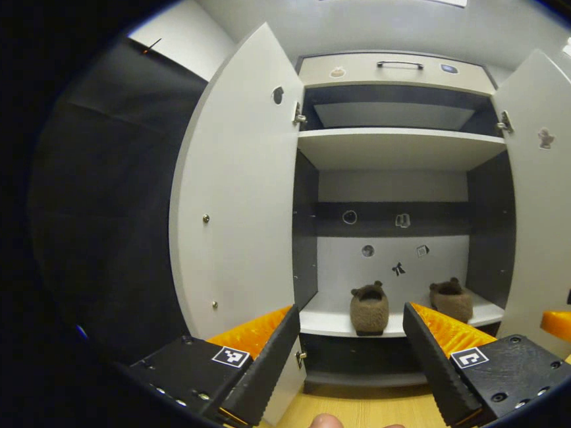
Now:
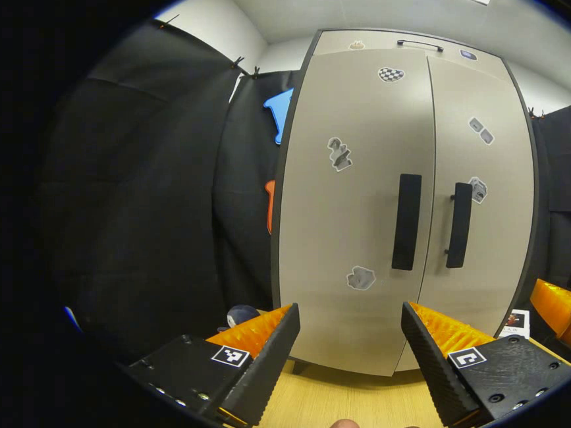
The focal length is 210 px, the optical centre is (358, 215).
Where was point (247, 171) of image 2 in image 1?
hidden
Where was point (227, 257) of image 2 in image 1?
hidden
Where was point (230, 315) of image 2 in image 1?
hidden
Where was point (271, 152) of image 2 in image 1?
hidden
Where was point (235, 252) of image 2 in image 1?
hidden
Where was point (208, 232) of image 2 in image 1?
hidden
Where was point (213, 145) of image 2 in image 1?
hidden
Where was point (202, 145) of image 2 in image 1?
hidden
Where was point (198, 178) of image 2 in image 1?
hidden
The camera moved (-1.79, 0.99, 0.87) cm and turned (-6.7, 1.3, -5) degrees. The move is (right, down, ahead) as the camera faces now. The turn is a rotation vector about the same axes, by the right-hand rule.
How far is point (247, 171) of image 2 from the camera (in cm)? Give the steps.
In image 1: hidden, so can't triangulate
Depth ≈ 76.5 cm
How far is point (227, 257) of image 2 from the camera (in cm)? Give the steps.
In image 1: hidden, so can't triangulate
Depth ≈ 75.2 cm
